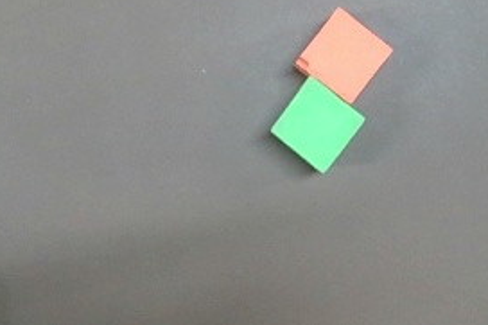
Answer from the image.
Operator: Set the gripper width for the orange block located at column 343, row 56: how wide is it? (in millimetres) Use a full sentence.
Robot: To grasp the orange block located at column 343, row 56, the gripper must open about 59 mm.
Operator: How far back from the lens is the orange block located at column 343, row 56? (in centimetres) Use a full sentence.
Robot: The range from the camera to the orange block located at column 343, row 56 is 58.3 cm.
